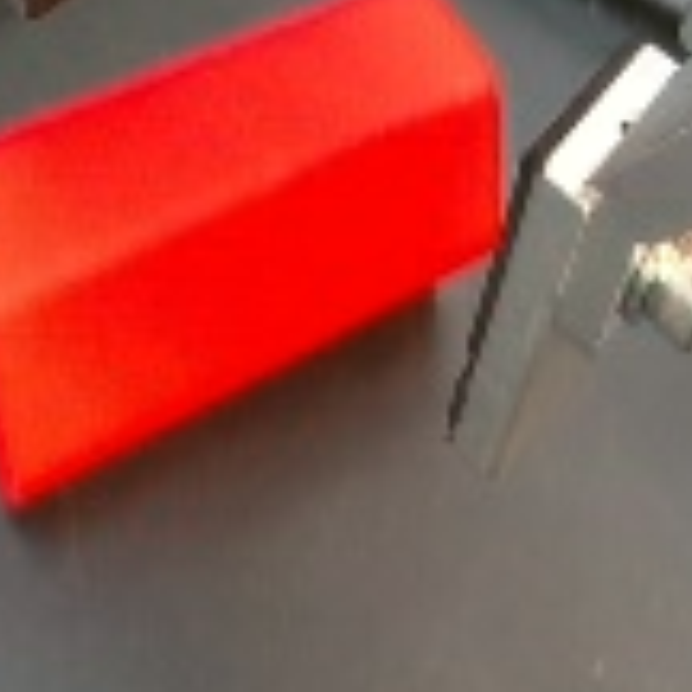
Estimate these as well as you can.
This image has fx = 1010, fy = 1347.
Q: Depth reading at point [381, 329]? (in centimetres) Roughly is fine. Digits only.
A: 22
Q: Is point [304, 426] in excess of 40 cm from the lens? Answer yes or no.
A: no
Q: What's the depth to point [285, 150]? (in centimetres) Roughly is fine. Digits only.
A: 17
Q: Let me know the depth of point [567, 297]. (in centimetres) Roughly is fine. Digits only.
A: 12
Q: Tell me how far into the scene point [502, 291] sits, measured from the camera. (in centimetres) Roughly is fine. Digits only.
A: 13
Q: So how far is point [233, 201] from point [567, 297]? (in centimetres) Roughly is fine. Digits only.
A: 6
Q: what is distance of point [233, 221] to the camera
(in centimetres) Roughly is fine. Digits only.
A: 17
